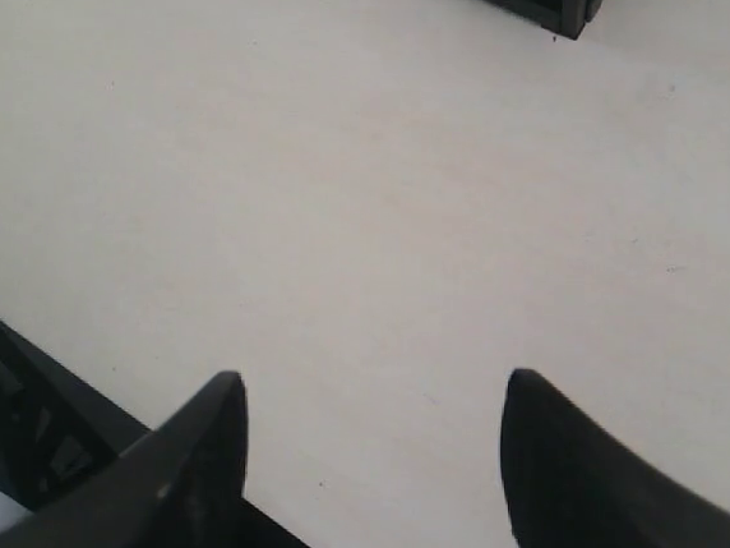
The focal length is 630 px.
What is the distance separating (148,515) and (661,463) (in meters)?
0.341

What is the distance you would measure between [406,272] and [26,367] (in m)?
0.300

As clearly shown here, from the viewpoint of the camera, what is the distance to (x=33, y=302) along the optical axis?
48.6 cm

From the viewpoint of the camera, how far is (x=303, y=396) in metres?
0.413

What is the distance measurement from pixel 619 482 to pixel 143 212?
0.440m

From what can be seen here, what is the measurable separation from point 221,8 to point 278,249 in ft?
0.635

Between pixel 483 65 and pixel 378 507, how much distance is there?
0.286m

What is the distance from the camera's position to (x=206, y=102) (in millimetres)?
465

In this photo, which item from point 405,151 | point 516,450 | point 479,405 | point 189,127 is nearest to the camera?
point 516,450

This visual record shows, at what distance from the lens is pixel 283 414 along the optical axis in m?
0.415

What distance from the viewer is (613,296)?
36.5cm

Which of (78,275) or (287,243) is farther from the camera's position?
(78,275)

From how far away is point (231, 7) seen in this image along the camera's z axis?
1.539 ft

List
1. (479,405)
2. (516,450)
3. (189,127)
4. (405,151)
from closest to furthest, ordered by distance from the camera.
(516,450) < (479,405) < (405,151) < (189,127)

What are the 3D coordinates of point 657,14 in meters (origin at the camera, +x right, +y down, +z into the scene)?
(0.179, -0.158, 0.378)

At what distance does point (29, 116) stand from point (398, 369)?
36.4 centimetres

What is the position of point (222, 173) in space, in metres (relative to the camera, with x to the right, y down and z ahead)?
(-0.102, -0.073, 0.453)

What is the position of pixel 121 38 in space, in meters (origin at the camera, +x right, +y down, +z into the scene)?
(-0.191, -0.185, 0.495)

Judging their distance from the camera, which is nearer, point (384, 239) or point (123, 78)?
point (384, 239)

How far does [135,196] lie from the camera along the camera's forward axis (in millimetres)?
472

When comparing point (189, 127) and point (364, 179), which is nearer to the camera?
point (364, 179)

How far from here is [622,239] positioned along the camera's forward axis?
368mm

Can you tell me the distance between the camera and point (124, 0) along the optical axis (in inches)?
19.65
